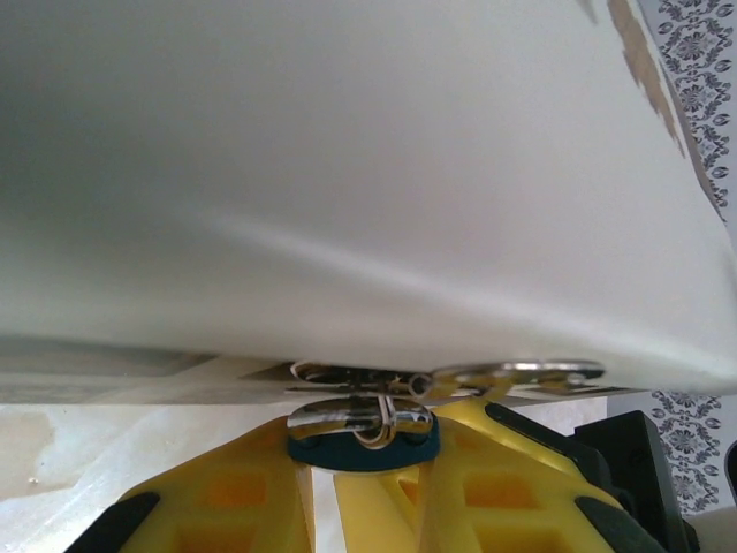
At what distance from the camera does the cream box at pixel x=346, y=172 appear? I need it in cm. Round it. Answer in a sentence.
In camera coordinates, the cream box at pixel x=346, y=172 has a depth of 4 centimeters.
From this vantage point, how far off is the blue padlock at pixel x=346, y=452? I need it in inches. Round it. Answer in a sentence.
The blue padlock at pixel x=346, y=452 has a depth from the camera of 3 inches.
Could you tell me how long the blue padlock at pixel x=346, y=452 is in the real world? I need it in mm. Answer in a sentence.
Based on the photo, the length of the blue padlock at pixel x=346, y=452 is estimated at 26 millimeters.
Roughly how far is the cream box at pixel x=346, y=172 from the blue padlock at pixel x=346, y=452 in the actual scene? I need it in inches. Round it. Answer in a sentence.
The distance from the cream box at pixel x=346, y=172 to the blue padlock at pixel x=346, y=452 is 2 inches.
